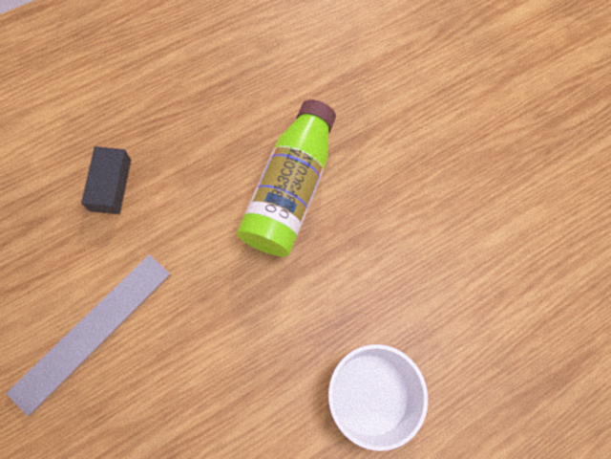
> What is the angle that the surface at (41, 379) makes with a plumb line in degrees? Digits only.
90
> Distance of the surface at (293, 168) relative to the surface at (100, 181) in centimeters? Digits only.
15
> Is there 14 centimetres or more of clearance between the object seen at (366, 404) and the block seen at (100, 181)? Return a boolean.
true
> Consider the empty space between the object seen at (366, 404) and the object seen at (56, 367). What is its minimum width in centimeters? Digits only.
14
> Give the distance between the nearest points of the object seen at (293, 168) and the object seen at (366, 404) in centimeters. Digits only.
8
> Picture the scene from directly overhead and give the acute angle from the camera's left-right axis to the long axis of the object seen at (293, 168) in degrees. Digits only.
69
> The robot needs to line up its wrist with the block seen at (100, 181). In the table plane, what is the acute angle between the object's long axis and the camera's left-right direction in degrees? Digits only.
86
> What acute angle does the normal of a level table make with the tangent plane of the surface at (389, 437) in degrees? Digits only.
9
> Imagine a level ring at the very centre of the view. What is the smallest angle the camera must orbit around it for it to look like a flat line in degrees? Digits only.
72
